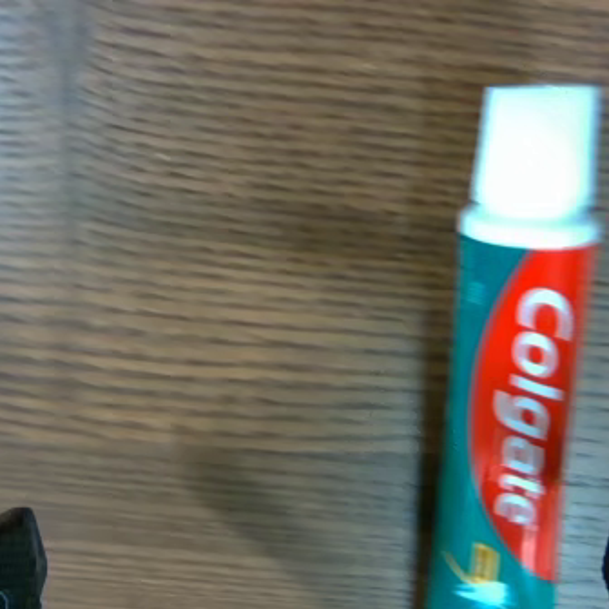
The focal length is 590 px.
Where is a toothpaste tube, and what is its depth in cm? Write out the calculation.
Position in the image: (531, 232)
Opposite edges: (452, 364), (573, 375)
Size in the image = sqrt((573 - 452)^2 + (375 - 364)^2) = 121 px
True size ≈ 2.0 cm
Depth = focal length * true size / size in the image = 590 * 2.0 / 121 = 9.8 cm
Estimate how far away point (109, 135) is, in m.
0.101
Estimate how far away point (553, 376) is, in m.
0.096
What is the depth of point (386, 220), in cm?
10.8
